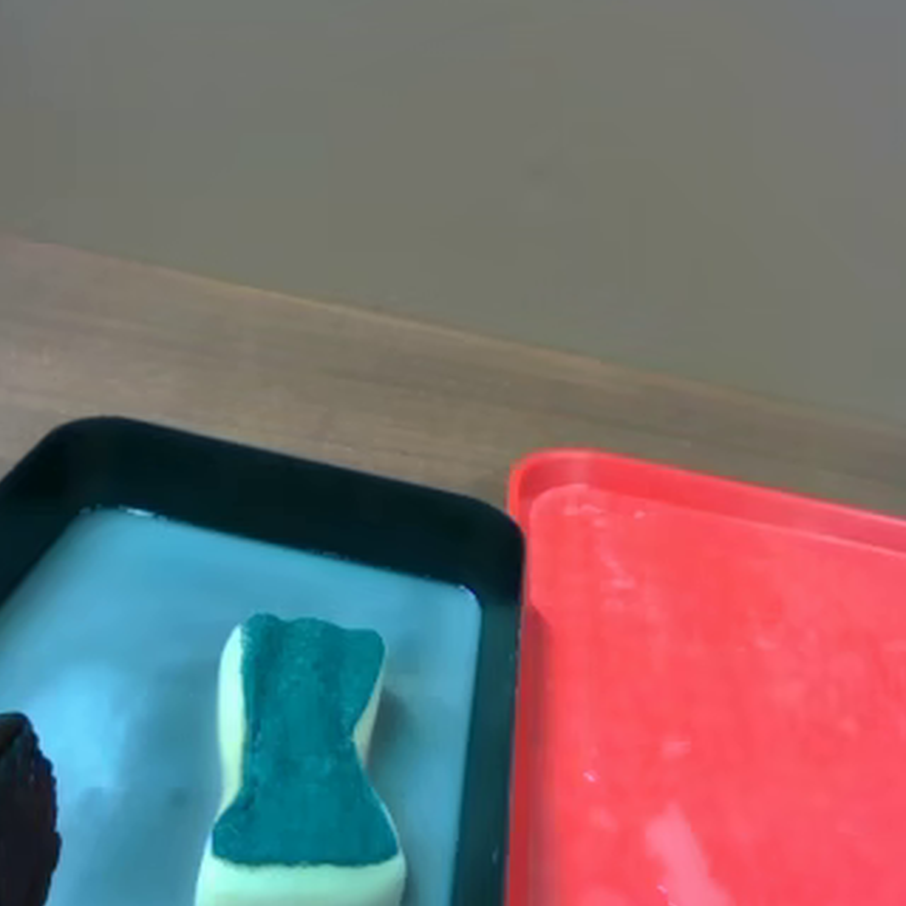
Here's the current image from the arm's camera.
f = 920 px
**Question:** How far ahead of the fingertips, in the direction they point, is the tray at pixel (782,638)?
**Answer:** ~25.3 cm

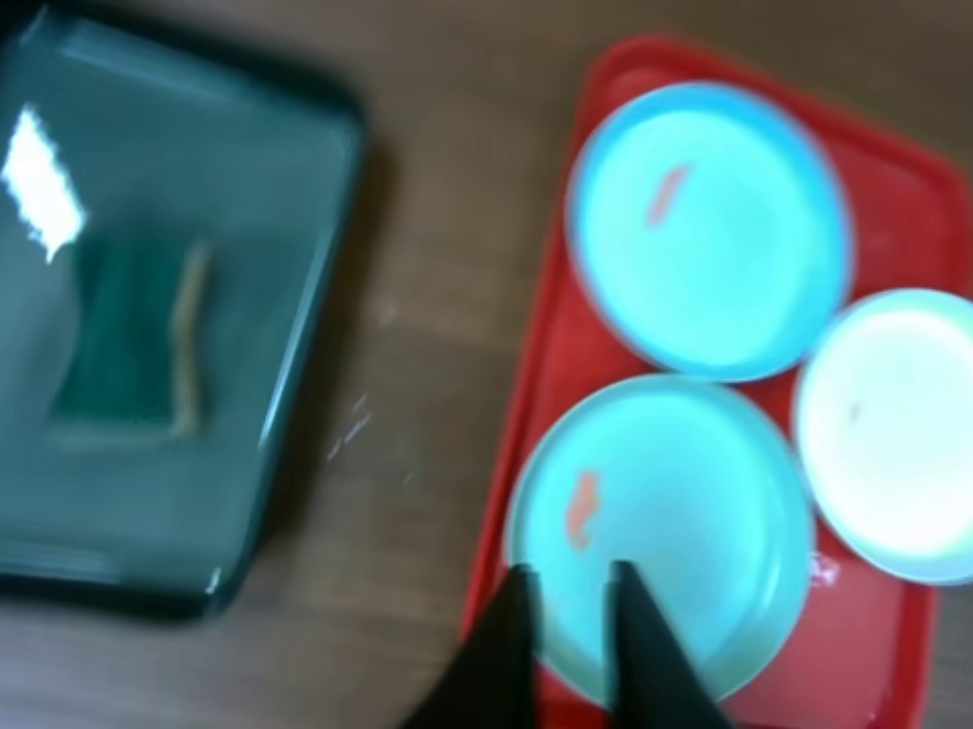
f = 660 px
**Question:** How far ahead of the fingertips, in the direction they point, is the green sponge at pixel (130,387)?
**Answer:** ~18.3 cm

